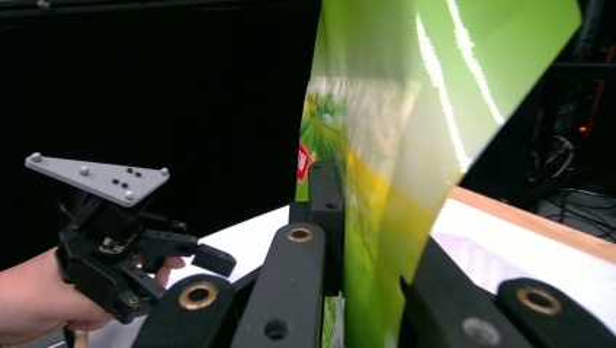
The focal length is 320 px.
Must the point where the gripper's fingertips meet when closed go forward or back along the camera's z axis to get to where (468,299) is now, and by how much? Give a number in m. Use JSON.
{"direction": "back", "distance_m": 0.058}

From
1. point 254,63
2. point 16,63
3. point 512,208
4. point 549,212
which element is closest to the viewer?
point 512,208

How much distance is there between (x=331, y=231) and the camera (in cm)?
8.5

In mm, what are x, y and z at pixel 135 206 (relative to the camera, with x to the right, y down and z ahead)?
(-135, 25, 248)

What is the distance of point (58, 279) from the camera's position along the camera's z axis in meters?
0.241

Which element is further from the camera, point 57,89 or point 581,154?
point 581,154

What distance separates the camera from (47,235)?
85.9 centimetres

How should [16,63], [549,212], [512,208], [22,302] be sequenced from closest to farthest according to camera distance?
[22,302], [512,208], [16,63], [549,212]

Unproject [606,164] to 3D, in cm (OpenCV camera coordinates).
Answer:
(142.7, -4.9, 149.1)

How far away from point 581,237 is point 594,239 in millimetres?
12

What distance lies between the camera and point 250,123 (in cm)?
105.6

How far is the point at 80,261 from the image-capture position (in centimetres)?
22.8

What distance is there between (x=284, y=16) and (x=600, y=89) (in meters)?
1.540

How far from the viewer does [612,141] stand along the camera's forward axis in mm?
1456

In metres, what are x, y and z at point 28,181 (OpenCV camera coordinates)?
(-0.718, 0.018, 0.807)

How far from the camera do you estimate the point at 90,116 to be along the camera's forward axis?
829 millimetres

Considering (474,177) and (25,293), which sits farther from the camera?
(474,177)

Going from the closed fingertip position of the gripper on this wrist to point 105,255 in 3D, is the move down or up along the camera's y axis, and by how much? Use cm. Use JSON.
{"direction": "down", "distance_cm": 5.4}

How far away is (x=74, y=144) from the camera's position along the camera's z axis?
83.1cm

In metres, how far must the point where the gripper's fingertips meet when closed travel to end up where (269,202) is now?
1.087

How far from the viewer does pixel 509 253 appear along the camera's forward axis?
36.4cm

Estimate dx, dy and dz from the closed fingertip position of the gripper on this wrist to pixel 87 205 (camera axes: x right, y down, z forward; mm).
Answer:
(-171, 14, 119)

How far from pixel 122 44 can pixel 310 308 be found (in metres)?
0.978

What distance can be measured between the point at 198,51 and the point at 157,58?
4.50 inches

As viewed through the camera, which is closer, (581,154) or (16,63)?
(16,63)

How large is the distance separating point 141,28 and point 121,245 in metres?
0.790
